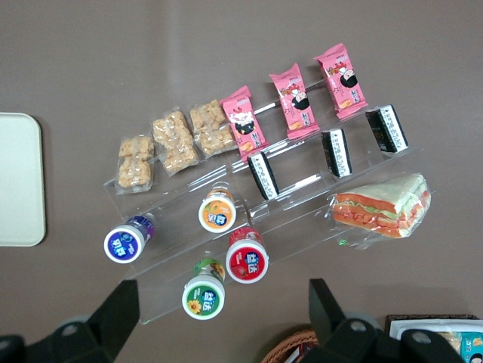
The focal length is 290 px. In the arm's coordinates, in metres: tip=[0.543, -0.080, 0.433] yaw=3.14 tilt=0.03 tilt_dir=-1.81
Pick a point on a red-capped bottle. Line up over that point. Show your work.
Red-capped bottle: at (247, 259)
Going straight down, the gripper lands at: (239, 186)
Gap right in the picture ≈ 0.011 m
Gap up in the picture ≈ -0.068 m
Picture right, in the arm's axes = (cos(yaw), sin(yaw)) = (cos(3.14), sin(3.14)) = (-1.000, 0.002)
Picture up, in the arm's axes = (-sin(yaw), cos(yaw)) = (-0.002, -1.000)
Move = gap right * picture right + gap up * picture up = 0.011 * (-1.000, 0.002) + (-0.068) * (-0.002, -1.000) = (-0.011, 0.068) m
New position = tip + move = (0.543, -0.080) + (-0.011, 0.068) = (0.532, -0.012) m
Distance to move = sqrt((-0.011)^2 + 0.068^2) = 0.069 m
Lined up to begin with (within 0.02 m)? 0.069 >= 0.02, so no
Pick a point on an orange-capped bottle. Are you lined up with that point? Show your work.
Orange-capped bottle: at (217, 211)
Going straight down, the gripper lands at: (239, 186)
Gap right in the picture ≈ -0.030 m
Gap up in the picture ≈ -0.017 m
Picture right, in the arm's axes = (cos(yaw), sin(yaw)) = (cos(3.14), sin(3.14)) = (-1.000, 0.002)
Picture up, in the arm's axes = (-sin(yaw), cos(yaw)) = (-0.002, -1.000)
Move = gap right * picture right + gap up * picture up = -0.030 * (-1.000, 0.002) + (-0.017) * (-0.002, -1.000) = (0.030, 0.017) m
New position = tip + move = (0.543, -0.080) + (0.030, 0.017) = (0.573, -0.063) m
Distance to move = sqrt(0.030^2 + 0.017^2) = 0.034 m
Lined up (within 0.02 m)? 0.034 >= 0.02, so no
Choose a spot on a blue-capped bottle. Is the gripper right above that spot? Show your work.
Blue-capped bottle: at (129, 239)
Going straight down, the gripper lands at: (239, 186)
Gap right in the picture ≈ -0.161 m
Gap up in the picture ≈ -0.055 m
Picture right, in the arm's axes = (cos(yaw), sin(yaw)) = (cos(3.14), sin(3.14)) = (-1.000, 0.002)
Picture up, in the arm's axes = (-sin(yaw), cos(yaw)) = (-0.002, -1.000)
Move = gap right * picture right + gap up * picture up = -0.161 * (-1.000, 0.002) + (-0.055) * (-0.002, -1.000) = (0.161, 0.055) m
New position = tip + move = (0.543, -0.080) + (0.161, 0.055) = (0.704, -0.025) m
Distance to move = sqrt(0.161^2 + 0.055^2) = 0.170 m
Lined up (within 0.02 m)? 0.170 >= 0.02, so no
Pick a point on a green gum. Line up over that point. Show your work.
Green gum: at (204, 289)
Going straight down, the gripper lands at: (239, 186)
Gap right in the picture ≈ -0.045 m
Gap up in the picture ≈ -0.107 m
Picture right, in the arm's axes = (cos(yaw), sin(yaw)) = (cos(3.14), sin(3.14)) = (-1.000, 0.002)
Picture up, in the arm's axes = (-sin(yaw), cos(yaw)) = (-0.002, -1.000)
Move = gap right * picture right + gap up * picture up = -0.045 * (-1.000, 0.002) + (-0.107) * (-0.002, -1.000) = (0.045, 0.107) m
New position = tip + move = (0.543, -0.080) + (0.045, 0.107) = (0.588, 0.027) m
Distance to move = sqrt(0.045^2 + 0.107^2) = 0.116 m
Lined up to begin with (within 0.02 m)? 0.116 >= 0.02, so no
